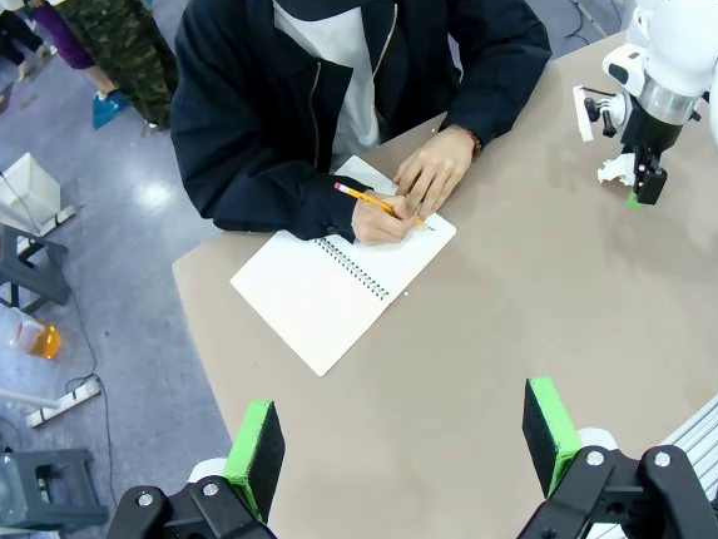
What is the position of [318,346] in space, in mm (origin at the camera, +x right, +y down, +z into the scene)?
(-55, 105, 613)

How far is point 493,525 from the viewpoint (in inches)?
19.25

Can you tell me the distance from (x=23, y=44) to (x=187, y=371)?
3.185m

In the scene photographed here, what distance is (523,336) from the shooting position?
1.846ft

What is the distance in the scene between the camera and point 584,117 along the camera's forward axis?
495mm

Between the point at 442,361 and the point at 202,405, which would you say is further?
the point at 202,405

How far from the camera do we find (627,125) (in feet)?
1.545

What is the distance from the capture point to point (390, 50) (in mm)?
607

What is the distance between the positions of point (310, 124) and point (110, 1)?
1.257 metres

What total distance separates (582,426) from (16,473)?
170.4 centimetres

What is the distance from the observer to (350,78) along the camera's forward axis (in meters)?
0.615

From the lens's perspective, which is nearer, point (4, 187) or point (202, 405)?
point (202, 405)

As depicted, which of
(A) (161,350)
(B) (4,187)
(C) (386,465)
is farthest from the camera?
(B) (4,187)

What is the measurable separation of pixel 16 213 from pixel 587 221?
2482 millimetres

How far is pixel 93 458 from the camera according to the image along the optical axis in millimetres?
1546

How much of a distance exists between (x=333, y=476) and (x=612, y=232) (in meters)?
0.512

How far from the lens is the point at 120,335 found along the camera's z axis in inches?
67.25

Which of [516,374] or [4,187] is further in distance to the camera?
[4,187]

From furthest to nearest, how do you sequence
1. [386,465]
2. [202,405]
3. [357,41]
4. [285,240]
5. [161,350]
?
[161,350] > [202,405] > [285,240] > [357,41] > [386,465]

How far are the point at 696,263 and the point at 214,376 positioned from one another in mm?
729

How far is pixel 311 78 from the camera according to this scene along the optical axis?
606 mm

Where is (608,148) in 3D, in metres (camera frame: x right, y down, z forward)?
(0.393, -0.189, 0.623)

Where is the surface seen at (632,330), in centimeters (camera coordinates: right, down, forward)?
(36.8, 8.3, 53.2)
